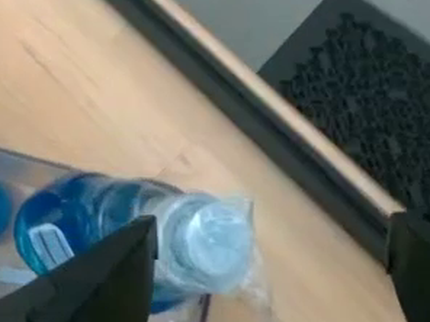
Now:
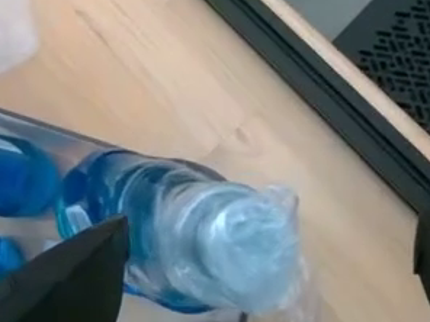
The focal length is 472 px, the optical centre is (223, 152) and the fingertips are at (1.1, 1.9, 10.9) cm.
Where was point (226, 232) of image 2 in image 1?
[202, 229]
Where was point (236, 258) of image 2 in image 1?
[209, 248]
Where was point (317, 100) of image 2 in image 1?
[249, 127]
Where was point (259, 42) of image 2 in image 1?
[196, 76]
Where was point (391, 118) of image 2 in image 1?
[315, 141]
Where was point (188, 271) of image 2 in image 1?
[167, 264]
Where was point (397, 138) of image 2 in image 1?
[321, 159]
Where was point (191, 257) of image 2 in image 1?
[170, 252]
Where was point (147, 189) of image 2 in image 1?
[124, 203]
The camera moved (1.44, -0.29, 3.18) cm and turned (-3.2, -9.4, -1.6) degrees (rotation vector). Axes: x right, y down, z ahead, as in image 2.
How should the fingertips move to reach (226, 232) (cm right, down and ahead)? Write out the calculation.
In image 1: (202, 229)
Lens distortion: small
With the camera's turn undone = (202, 229) rotated by (3.2, 9.4, 1.6) degrees = (278, 203)
Disparity in x = 278 - 226 = 52 px
Pixels from centre = 278 - 223 = 55 px
Depth = (focal length * move right - pixels from centre * move ahead) / disparity = (472 * 1.44 - 55 * 3.18) / 52 = (679.68 - 174.9) / 52 = 504.78 / 52 = 9.7 cm
Right of the camera = (x - centre x) * depth / focal length = (226 - 223) * 9.7 / 472 = 0.1 cm
Down from the camera = (y - centre y) * depth / focal length = (232 - 152) * 9.7 / 472 = 1.6 cm
From the fingertips = (right, down, depth) - fingertips = (0.1, 1.6, 9.7) - (1.1, 1.9, 10.9) = (-1.0, -0.3, -1.2) cm
Is that point where the fingertips would close? yes
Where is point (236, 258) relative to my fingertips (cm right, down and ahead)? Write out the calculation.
In image 1: (209, 248)
Lens distortion: small
With the camera's turn undone = (209, 248) rotated by (3.2, 9.4, 1.6) degrees = (284, 222)
Disparity in x = 284 - 236 = 48 px
Pixels from centre = 284 - 223 = 61 px
Depth = (focal length * move right - pixels from centre * move ahead) / disparity = (472 * 1.44 - 61 * 3.18) / 48 = (679.68 - 193.98) / 48 = 485.7 / 48 = 10.1 cm
Right of the camera = (x - centre x) * depth / focal length = (236 - 223) * 10.1 / 472 = 0.3 cm
Down from the camera = (y - centre y) * depth / focal length = (258 - 152) * 10.1 / 472 = 2.3 cm
From the fingertips = (right, down, depth) - fingertips = (0.3, 2.3, 10.1) - (1.1, 1.9, 10.9) = (-0.8, 0.4, -0.8) cm
Is that point where the fingertips would close? yes
